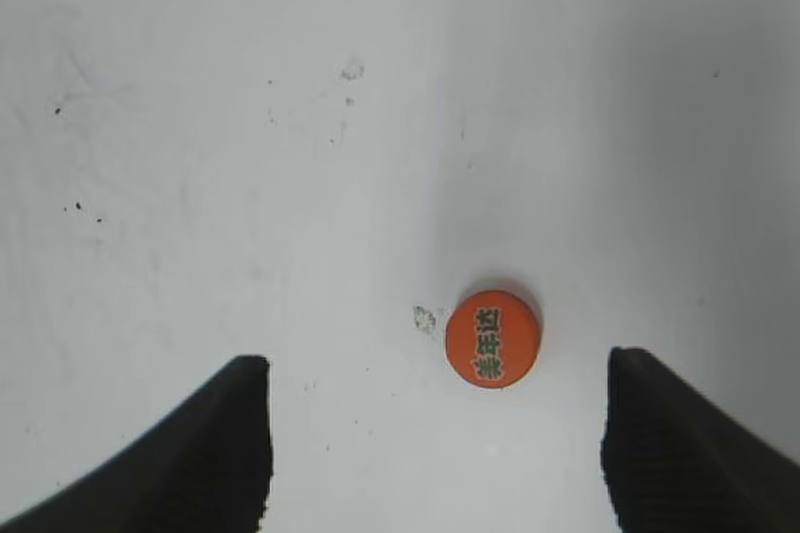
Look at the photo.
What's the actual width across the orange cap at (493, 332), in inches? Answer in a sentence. To grasp the orange cap at (493, 332), the gripper must open about 1 in.
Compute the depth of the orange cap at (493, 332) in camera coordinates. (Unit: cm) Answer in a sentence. The distance from the camera to the orange cap at (493, 332) is 20 cm.
